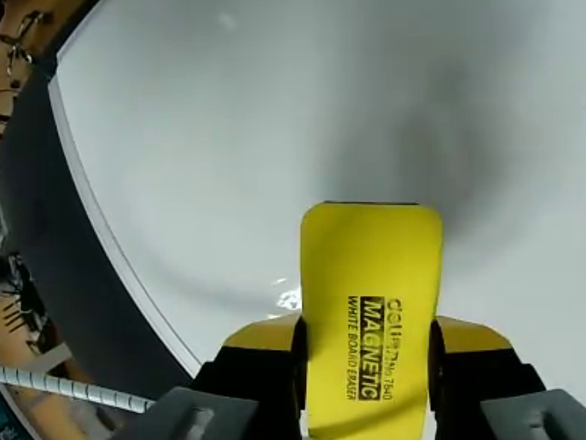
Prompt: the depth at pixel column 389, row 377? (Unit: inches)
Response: 4.0

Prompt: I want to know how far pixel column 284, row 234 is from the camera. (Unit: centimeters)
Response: 18.2

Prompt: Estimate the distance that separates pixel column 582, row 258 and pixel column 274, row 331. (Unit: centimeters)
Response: 19.5

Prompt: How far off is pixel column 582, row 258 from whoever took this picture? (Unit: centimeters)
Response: 14.0

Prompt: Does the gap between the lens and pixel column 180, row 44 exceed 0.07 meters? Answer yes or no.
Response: Yes

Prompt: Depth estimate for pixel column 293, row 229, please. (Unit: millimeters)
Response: 180

